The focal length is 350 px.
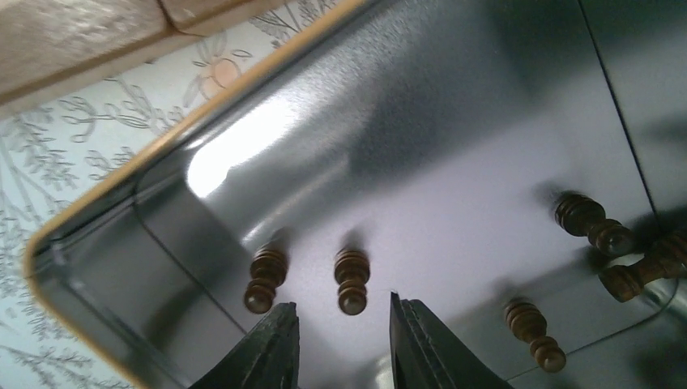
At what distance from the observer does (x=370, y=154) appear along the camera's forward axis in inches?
5.33

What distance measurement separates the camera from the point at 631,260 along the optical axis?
15.1 cm

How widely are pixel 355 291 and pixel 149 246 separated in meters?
0.090

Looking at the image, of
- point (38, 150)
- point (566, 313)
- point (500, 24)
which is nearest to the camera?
point (500, 24)

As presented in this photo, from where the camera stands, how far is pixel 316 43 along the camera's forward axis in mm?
120

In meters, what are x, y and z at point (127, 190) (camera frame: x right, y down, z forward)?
(-0.087, -0.003, 0.137)

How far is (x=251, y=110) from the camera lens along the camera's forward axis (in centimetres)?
13.1

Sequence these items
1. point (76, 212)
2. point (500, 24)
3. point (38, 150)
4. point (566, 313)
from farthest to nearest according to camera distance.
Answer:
point (566, 313) → point (38, 150) → point (500, 24) → point (76, 212)

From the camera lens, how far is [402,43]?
0.121 m

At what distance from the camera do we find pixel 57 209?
0.149 metres

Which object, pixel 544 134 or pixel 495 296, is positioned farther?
pixel 495 296

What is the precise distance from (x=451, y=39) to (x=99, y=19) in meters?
0.109

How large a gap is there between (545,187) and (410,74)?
71 millimetres

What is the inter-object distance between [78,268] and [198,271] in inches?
1.94

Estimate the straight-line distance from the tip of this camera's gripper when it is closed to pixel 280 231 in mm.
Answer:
63

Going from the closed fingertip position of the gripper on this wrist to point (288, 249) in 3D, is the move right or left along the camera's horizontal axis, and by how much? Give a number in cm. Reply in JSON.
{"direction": "left", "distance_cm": 2.6}

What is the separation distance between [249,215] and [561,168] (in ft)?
0.415

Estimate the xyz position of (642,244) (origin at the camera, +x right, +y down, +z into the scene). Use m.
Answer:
(0.128, 0.020, 0.148)

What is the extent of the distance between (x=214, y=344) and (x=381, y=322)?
0.076 m

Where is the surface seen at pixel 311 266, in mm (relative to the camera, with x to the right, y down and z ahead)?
(-15, 30, 154)

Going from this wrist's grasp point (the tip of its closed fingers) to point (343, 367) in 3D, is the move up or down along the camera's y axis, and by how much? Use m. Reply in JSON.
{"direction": "down", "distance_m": 0.052}

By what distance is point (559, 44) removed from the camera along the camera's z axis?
0.120m

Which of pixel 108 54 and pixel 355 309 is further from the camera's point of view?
pixel 355 309

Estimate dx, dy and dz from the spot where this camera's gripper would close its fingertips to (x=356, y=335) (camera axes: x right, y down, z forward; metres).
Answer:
(0.003, 0.033, 0.073)

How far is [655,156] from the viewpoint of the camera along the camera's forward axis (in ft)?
0.442

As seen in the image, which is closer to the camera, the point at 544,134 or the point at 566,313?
the point at 544,134

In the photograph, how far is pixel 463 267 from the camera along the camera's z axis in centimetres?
15.3
